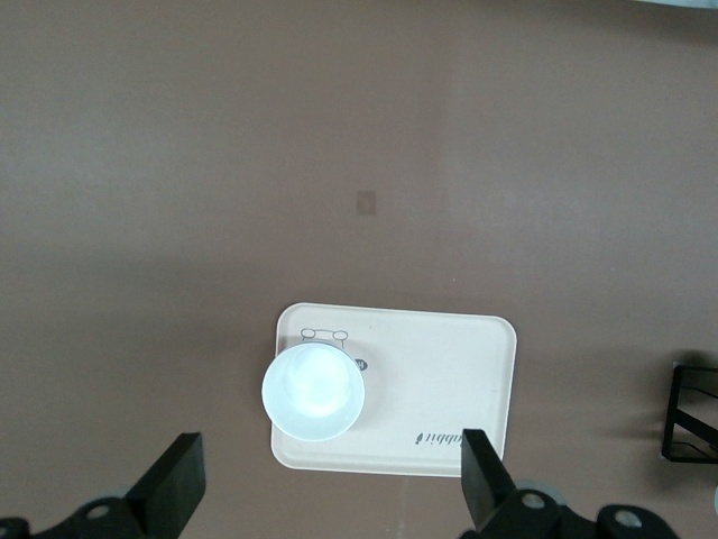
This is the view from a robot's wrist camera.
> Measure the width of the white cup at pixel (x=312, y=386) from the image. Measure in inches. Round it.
5 inches
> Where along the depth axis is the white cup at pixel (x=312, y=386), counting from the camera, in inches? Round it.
21 inches
